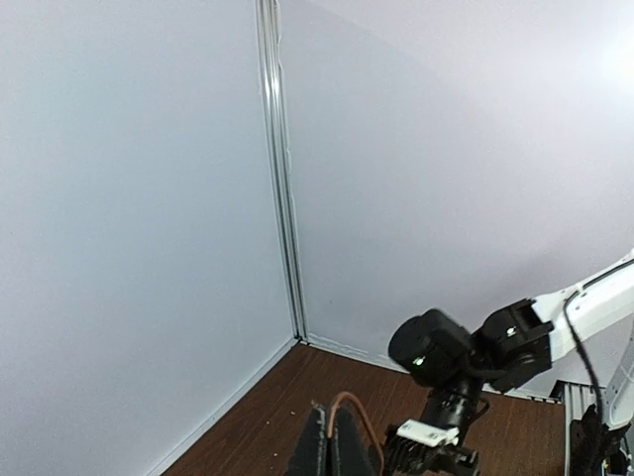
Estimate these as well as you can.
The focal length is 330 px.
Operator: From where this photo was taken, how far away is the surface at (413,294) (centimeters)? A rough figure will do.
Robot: about 73 centimetres
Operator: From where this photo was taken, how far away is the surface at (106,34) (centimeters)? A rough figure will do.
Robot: about 36 centimetres
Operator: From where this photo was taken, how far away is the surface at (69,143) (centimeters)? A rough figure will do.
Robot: about 36 centimetres
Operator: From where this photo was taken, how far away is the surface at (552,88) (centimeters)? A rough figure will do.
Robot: about 44 centimetres
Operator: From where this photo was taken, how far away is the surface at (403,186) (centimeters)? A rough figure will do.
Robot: about 66 centimetres
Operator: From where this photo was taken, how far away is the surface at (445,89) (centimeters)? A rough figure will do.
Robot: about 55 centimetres
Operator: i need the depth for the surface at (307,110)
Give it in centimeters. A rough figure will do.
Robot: about 70 centimetres
